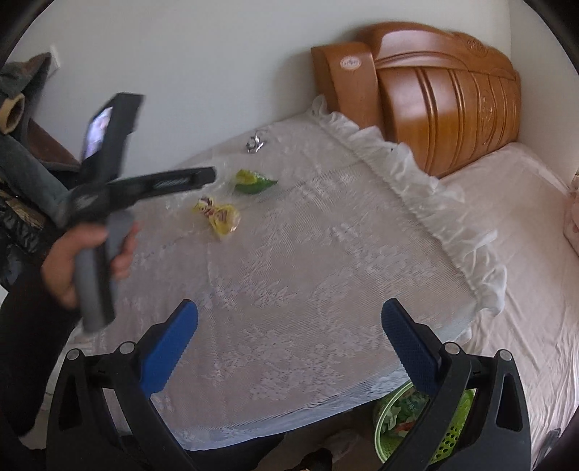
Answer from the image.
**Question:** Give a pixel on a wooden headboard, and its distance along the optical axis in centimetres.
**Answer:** column 442, row 94, 47.3 cm

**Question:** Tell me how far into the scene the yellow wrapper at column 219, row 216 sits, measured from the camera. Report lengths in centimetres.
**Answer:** About 31.3 cm from the camera.

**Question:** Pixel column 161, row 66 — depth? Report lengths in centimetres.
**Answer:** The camera is 34.0 cm from pixel column 161, row 66.

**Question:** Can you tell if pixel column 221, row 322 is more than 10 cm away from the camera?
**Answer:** yes

